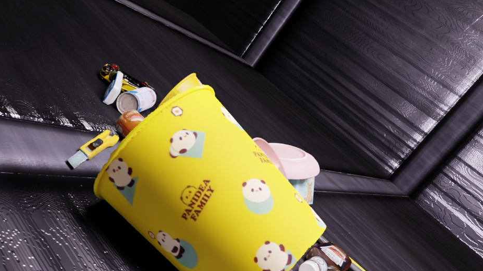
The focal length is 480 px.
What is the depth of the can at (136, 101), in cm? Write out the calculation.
Opposite edges: (116, 106), (156, 95)
Actual size: about 9.6 cm
Size in pixels = sqrt((156 - 116)^2 + (106 - 95)^2) = 41 px
Depth = focal length * actual size / size in pixels = 480 * 9.6 / 41 = 112.4 cm
